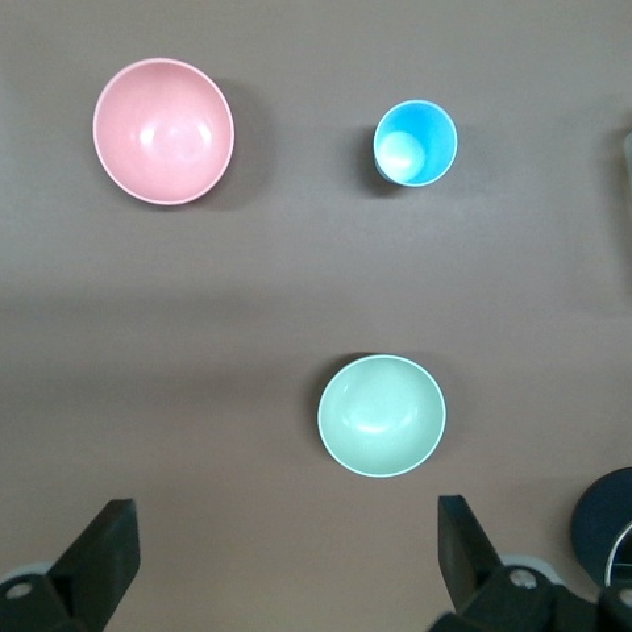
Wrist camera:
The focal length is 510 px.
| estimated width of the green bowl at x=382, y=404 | 14 centimeters |
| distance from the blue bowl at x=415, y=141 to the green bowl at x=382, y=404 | 29 centimeters |
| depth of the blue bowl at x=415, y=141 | 54 centimeters |
